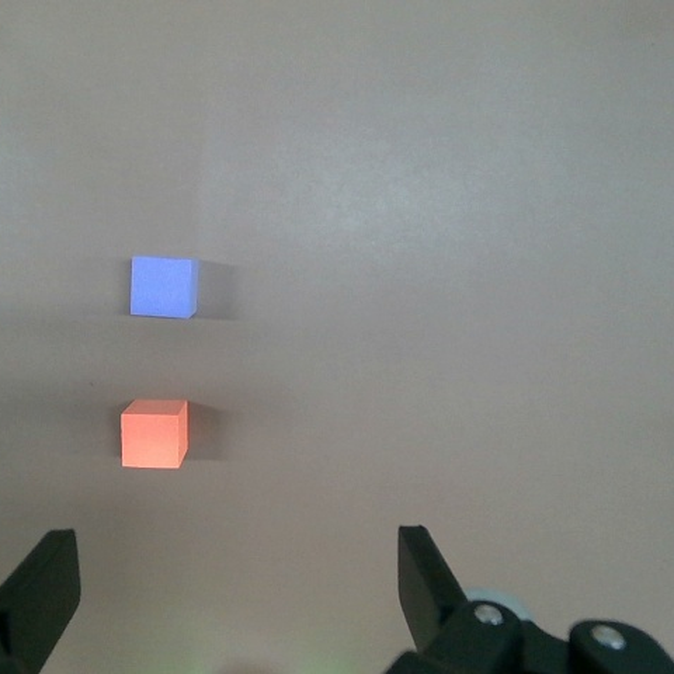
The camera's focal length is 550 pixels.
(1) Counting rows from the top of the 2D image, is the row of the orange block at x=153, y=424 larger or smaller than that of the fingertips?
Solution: smaller
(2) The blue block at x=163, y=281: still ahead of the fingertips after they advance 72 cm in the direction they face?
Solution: nope
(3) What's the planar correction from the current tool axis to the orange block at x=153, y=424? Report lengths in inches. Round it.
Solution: 5 to the left, 3 down
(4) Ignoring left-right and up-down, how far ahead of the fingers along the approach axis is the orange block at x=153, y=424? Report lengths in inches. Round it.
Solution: 16
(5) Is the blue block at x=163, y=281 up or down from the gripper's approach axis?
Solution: up
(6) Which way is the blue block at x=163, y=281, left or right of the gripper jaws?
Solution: left
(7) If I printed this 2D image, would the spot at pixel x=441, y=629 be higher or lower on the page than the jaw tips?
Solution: lower
